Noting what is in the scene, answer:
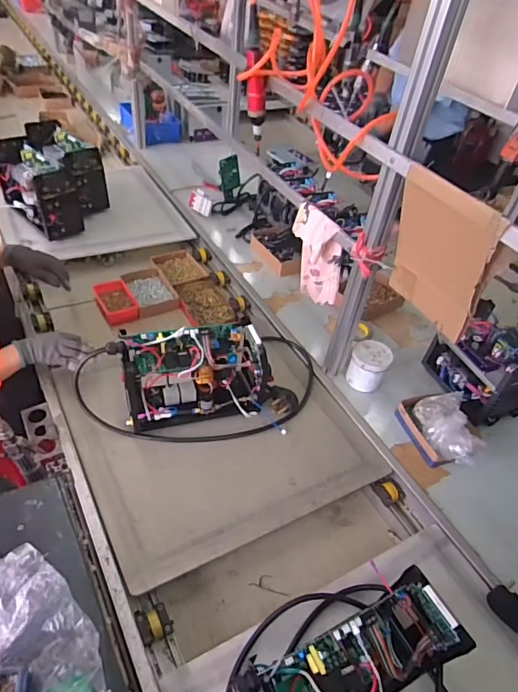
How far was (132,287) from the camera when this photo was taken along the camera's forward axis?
4.868 feet

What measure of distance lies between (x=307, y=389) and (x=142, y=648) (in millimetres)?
668

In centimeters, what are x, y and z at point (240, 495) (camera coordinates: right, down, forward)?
(-3.8, 31.5, 91.9)

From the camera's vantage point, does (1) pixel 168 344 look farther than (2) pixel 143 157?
No

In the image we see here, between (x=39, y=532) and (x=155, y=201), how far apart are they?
1322 millimetres

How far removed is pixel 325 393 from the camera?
113.4 cm

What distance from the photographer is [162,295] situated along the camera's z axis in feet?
4.794

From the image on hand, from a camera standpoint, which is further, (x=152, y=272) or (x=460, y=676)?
(x=152, y=272)

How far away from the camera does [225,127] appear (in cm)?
232.7

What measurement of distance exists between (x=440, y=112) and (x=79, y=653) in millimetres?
2495

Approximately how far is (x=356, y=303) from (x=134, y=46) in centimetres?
147.9

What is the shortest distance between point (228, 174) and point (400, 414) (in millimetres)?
1234

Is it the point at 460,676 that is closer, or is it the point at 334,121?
the point at 460,676

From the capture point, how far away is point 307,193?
1.687 m

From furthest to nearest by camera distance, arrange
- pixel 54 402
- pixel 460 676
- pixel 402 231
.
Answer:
pixel 54 402 → pixel 402 231 → pixel 460 676

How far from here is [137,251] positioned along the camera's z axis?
162.1cm

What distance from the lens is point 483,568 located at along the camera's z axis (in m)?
0.824

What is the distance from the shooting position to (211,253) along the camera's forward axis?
5.274 ft

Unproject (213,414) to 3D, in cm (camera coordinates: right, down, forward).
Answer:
(-10.3, 15.9, 102.1)

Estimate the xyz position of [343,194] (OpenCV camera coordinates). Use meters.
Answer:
(0.301, -0.524, 1.686)

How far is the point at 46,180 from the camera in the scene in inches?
54.83

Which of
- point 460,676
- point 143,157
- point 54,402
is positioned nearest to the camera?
point 460,676

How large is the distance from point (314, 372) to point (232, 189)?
3.294 feet
